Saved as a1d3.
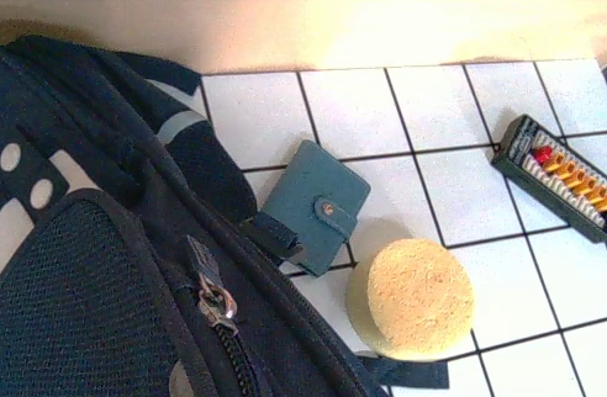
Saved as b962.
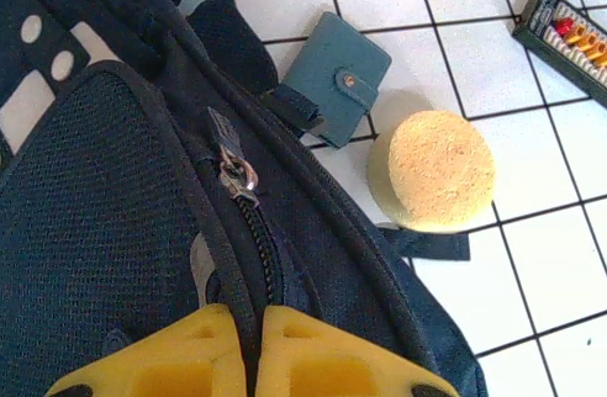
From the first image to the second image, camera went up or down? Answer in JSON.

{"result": "down"}

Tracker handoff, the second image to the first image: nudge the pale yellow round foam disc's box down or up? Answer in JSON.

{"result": "down"}

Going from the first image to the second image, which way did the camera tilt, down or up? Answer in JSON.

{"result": "down"}

